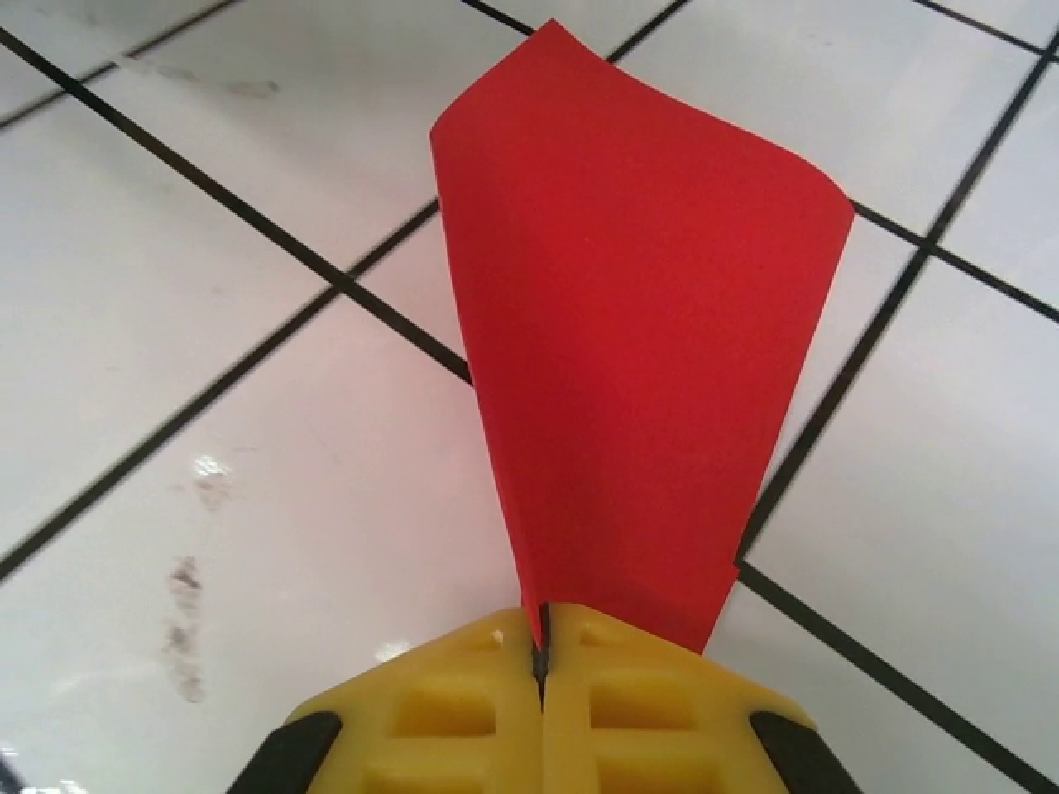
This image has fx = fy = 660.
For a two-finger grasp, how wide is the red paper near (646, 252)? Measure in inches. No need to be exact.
3 inches
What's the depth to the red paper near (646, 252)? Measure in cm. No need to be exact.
15 centimetres
